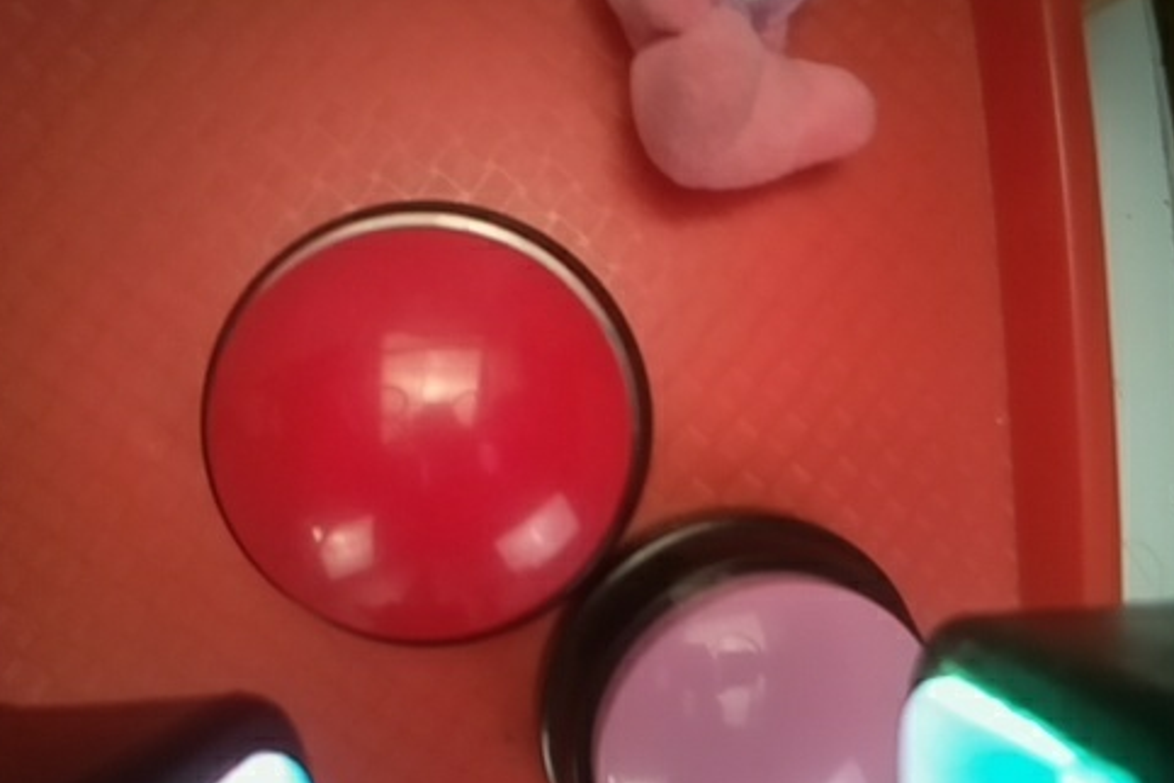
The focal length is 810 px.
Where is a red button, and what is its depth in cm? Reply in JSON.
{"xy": [424, 429], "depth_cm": 13.4}
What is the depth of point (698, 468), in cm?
17.9
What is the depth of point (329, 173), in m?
0.161
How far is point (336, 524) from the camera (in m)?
0.134
